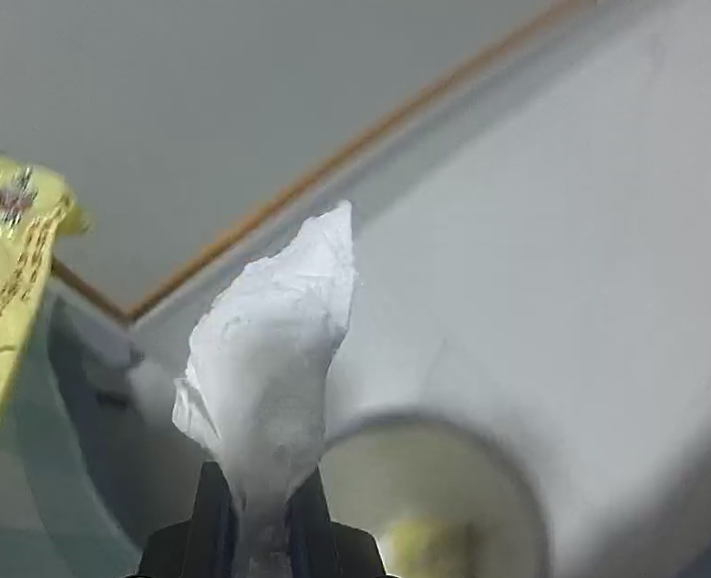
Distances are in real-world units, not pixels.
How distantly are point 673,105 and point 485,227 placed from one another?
1.123ft

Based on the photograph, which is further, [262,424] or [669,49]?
[669,49]

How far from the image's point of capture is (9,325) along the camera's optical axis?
0.13m

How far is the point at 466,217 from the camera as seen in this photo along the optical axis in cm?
67.3

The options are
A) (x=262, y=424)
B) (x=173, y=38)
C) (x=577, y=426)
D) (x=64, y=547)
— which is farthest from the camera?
(x=577, y=426)

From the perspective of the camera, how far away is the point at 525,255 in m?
0.62

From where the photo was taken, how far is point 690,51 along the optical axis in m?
0.70

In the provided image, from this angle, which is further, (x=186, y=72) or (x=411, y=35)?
(x=411, y=35)

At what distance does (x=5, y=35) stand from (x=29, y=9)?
2.7 cm

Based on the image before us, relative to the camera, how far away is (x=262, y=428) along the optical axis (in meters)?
0.10

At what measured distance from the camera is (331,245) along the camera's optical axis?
0.12m

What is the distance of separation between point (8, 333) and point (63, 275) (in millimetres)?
433

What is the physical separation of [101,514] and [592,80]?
80.2 cm

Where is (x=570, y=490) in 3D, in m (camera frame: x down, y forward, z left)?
(0.183, 0.483, -0.210)

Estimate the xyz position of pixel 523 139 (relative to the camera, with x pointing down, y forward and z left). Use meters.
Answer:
(-0.198, 0.705, -0.226)

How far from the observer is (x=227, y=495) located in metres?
0.09

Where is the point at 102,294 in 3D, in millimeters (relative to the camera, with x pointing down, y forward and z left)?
(4, 554, 267)

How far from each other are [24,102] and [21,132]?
0.091 feet

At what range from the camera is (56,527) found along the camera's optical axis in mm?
336

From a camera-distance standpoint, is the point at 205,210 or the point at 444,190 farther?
the point at 444,190

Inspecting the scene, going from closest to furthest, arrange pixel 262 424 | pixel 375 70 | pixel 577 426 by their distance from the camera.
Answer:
pixel 262 424 < pixel 577 426 < pixel 375 70

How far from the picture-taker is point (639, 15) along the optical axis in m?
0.74

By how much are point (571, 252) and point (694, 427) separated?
236 millimetres
